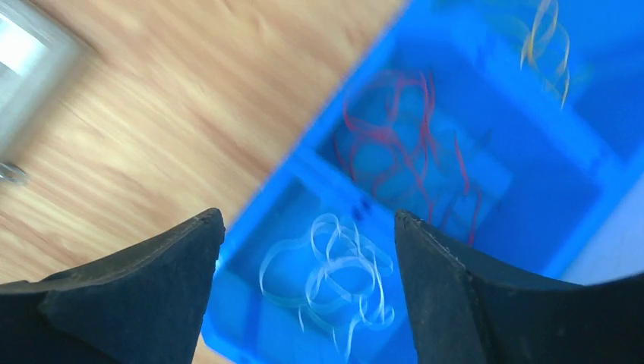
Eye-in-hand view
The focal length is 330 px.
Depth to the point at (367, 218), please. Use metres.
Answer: Roughly 0.247 metres.
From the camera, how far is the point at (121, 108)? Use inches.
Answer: It's roughly 12.6 inches from the lens.
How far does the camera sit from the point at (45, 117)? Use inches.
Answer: I'd say 12.0 inches.
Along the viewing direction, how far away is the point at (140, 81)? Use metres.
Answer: Estimated at 0.319 metres.
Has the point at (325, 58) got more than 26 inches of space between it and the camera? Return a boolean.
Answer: false
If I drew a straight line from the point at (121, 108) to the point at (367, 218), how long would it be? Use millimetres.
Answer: About 262 millimetres.
